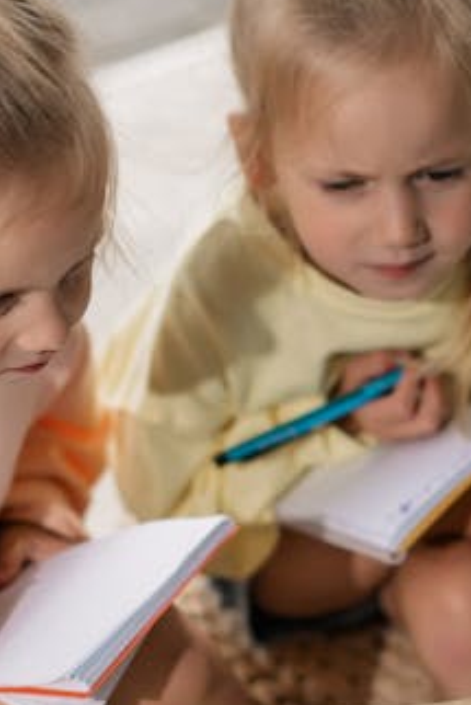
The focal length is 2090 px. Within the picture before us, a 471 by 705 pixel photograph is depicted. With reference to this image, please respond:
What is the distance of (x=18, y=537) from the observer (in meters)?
1.38

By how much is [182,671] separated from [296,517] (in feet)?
0.50

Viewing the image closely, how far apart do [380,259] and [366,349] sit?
0.42 feet

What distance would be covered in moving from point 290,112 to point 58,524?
12.3 inches

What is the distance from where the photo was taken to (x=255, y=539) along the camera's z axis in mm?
1493

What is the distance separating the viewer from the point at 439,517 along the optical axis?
1.54m

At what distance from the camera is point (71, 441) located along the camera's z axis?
146 cm

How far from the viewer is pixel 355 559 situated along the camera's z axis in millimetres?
1538

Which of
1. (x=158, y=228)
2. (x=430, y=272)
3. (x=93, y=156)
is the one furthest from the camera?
(x=158, y=228)

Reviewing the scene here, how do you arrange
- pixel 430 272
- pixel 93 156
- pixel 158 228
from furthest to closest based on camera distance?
1. pixel 158 228
2. pixel 430 272
3. pixel 93 156

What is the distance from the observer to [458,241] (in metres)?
1.38

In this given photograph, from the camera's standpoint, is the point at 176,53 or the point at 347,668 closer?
the point at 347,668

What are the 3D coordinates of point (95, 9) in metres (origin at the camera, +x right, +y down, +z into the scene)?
(-0.16, -0.40, 2.48)

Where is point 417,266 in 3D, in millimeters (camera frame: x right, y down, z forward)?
(121, -57, 1402)

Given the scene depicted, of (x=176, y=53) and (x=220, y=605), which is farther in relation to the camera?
(x=176, y=53)

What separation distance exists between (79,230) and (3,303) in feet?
0.20

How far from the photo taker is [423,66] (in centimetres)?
132

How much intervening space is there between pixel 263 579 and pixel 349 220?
1.05 feet

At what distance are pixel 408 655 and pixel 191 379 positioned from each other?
0.30 metres

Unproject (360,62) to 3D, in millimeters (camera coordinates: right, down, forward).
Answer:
(77, -179, 1313)

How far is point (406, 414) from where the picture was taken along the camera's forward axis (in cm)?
148

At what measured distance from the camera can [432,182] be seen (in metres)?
1.36
